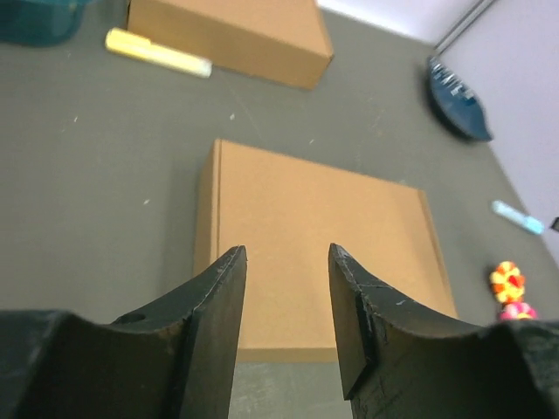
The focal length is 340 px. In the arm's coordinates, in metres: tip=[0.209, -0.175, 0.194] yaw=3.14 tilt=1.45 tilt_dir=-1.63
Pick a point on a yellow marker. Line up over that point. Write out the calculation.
Yellow marker: pixel (123, 43)
Going straight down, the gripper lands at: (188, 335)
Offset right in the image ≈ -0.126 m
Offset up in the image ≈ 0.292 m
Image right, in the arm's axes = (cos(yaw), sin(yaw)) = (cos(3.14), sin(3.14)) = (-1.000, 0.002)
Image up, in the arm's axes = (-sin(yaw), cos(yaw)) = (-0.002, -1.000)
Move = offset right × image right + offset up × image up = -0.126 × (-1.000, 0.002) + 0.292 × (-0.002, -1.000) = (0.125, -0.292) m
Target = tip + move = (0.209, -0.175) + (0.125, -0.292) = (0.334, -0.467) m
Length of the move = √(0.125² + (-0.292)²) = 0.318 m
Lined up already (within 0.02 m)? 0.318 ≥ 0.02, so no
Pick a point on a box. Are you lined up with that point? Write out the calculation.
Box: pixel (272, 39)
Going straight down, the gripper lands at: (188, 335)
Offset right in the image ≈ 0.033 m
Offset up in the image ≈ 0.348 m
Image right, in the arm's axes = (cos(yaw), sin(yaw)) = (cos(3.14), sin(3.14)) = (-1.000, 0.002)
Image up, in the arm's axes = (-sin(yaw), cos(yaw)) = (-0.002, -1.000)
Move = offset right × image right + offset up × image up = 0.033 × (-1.000, 0.002) + 0.348 × (-0.002, -1.000) = (-0.034, -0.348) m
Target = tip + move = (0.209, -0.175) + (-0.034, -0.348) = (0.175, -0.523) m
Length of the move = √((-0.034)² + (-0.348)²) = 0.350 m
Lined up (within 0.02 m)? 0.350 ≥ 0.02, so no
